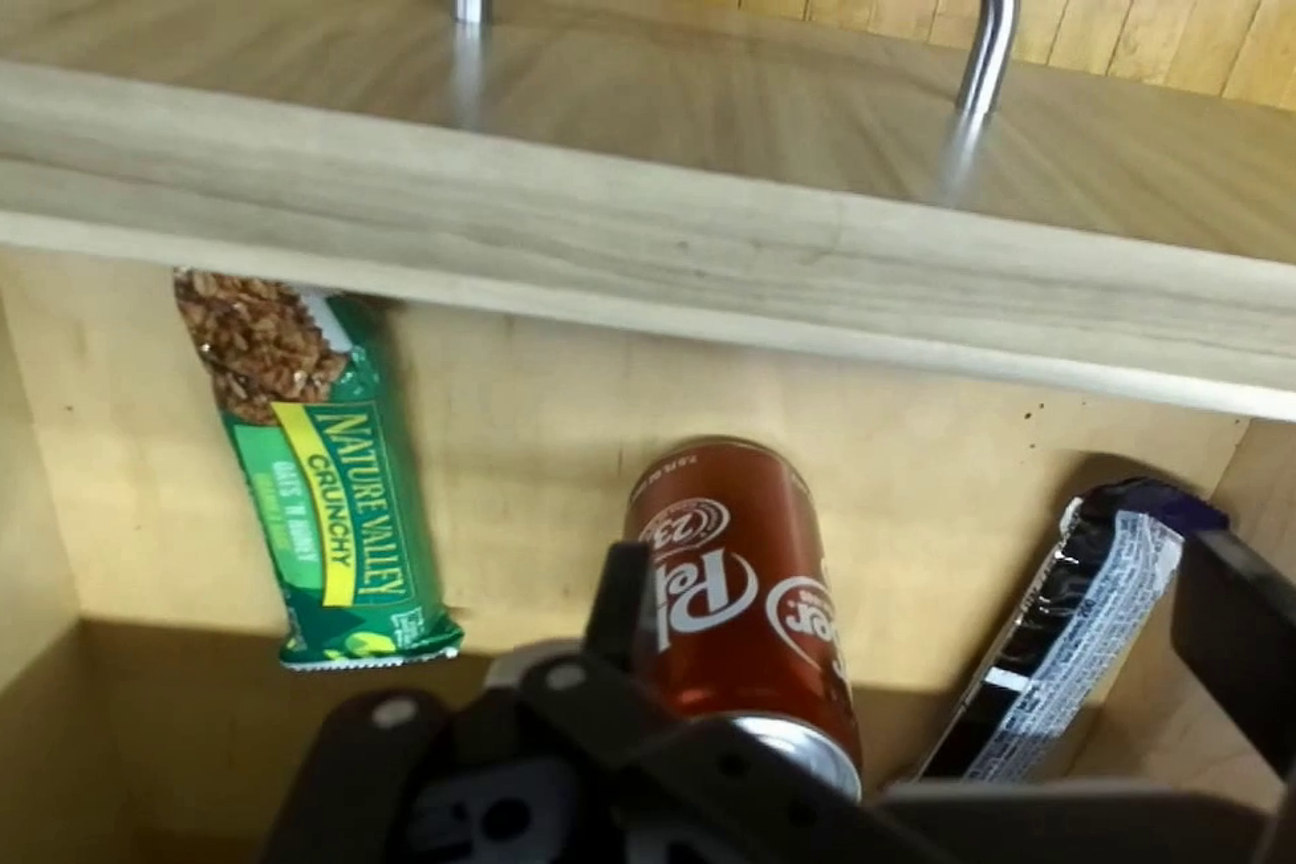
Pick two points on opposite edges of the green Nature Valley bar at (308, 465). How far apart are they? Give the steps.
True size ~ 4.2 cm
Edges: (245, 484), (407, 436)
Size in the image = sqrt((407 - 245)**2 + (484 - 436)**2) = 169 px
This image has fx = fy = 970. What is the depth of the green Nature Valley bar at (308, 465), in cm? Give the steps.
Depth = focal length * true size / size in the image = 970 * 4.2 / 169 = 24.1 cm
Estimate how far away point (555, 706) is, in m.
0.106
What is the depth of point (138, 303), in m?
0.248
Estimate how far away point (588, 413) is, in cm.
27.1
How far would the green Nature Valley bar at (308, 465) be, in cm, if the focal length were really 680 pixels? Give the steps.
Depth = focal length * true size / size in the image = 680 * 4.2 / 169 = 16.9 cm
